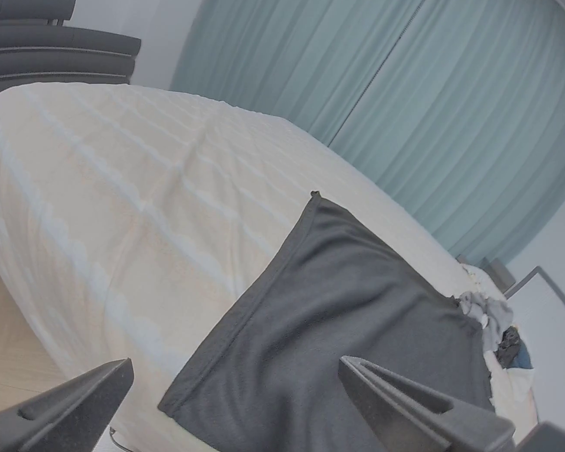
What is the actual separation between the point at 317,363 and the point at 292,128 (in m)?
1.197

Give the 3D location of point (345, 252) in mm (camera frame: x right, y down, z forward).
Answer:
(90, 36, 317)

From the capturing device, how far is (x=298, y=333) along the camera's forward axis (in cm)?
17.2

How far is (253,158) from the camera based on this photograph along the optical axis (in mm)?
428

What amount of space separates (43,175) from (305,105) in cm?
177.4

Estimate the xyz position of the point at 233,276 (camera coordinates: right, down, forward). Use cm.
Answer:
(-4.0, 4.2, 18.0)

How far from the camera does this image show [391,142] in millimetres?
1518

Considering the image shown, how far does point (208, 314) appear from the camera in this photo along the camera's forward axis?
5.60 inches

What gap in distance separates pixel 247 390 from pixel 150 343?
7.0 cm

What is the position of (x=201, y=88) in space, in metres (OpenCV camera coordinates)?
(-0.701, -1.327, 1.877)

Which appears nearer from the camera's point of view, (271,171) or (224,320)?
(224,320)

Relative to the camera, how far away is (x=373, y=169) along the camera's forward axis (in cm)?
161.7

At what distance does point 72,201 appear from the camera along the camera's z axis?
0.136 m

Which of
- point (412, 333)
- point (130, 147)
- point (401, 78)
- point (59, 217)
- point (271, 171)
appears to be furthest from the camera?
point (401, 78)

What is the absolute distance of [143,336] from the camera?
11.1cm

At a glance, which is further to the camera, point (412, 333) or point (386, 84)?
point (386, 84)

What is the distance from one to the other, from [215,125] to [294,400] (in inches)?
20.24

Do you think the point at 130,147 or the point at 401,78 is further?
the point at 401,78

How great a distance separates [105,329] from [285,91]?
1.908 m

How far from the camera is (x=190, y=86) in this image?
6.231 feet

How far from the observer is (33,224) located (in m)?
0.117

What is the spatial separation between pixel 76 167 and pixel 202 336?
202 millimetres

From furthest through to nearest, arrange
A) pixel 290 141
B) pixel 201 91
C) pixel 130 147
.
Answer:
pixel 201 91, pixel 290 141, pixel 130 147
